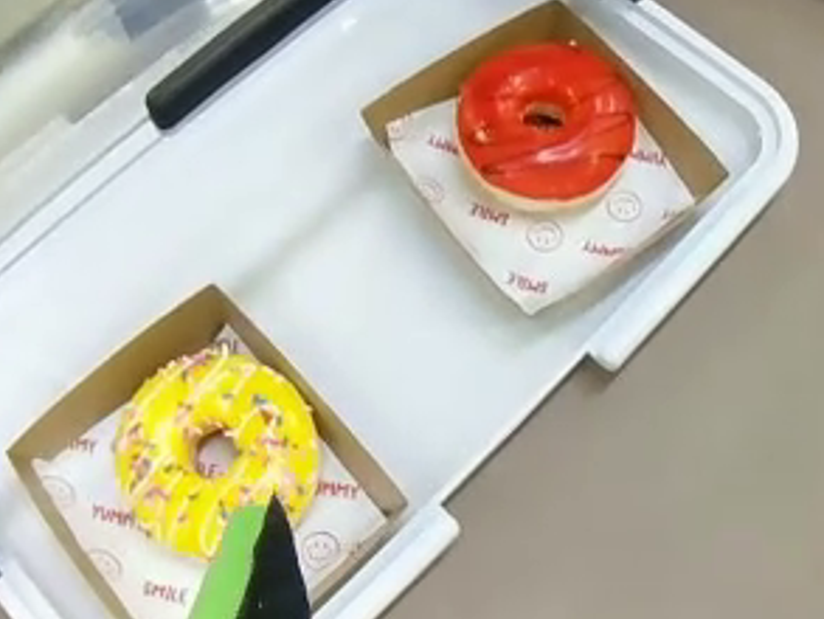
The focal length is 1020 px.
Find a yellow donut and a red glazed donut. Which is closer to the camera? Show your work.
Yellow donut: at (215, 392), depth ≈ 42.8 cm
Red glazed donut: at (546, 111), depth ≈ 53.1 cm
Comparison: 42.8 < 53.1
Closer to the camera: yellow donut
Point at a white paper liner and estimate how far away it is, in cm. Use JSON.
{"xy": [541, 257], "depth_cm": 50.1}
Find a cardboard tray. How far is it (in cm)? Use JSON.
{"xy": [189, 322], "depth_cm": 45.6}
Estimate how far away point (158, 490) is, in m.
0.41
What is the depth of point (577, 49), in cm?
53.1
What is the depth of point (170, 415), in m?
0.42
